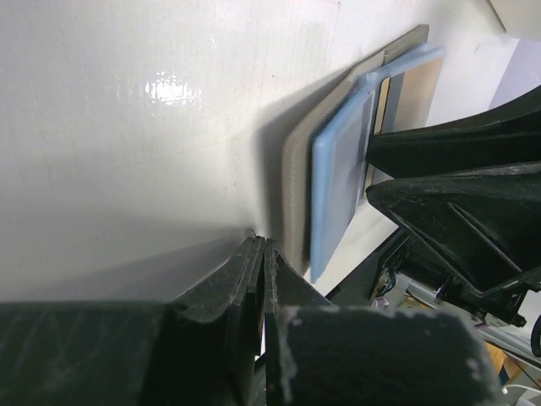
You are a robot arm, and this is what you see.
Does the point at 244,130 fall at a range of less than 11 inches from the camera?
yes
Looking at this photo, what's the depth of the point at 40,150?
2.8 inches
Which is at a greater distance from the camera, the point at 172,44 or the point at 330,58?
the point at 330,58
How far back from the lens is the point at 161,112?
3.6 inches
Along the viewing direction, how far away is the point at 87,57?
2.8 inches
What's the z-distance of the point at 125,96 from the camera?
3.2 inches
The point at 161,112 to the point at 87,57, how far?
0.9 inches
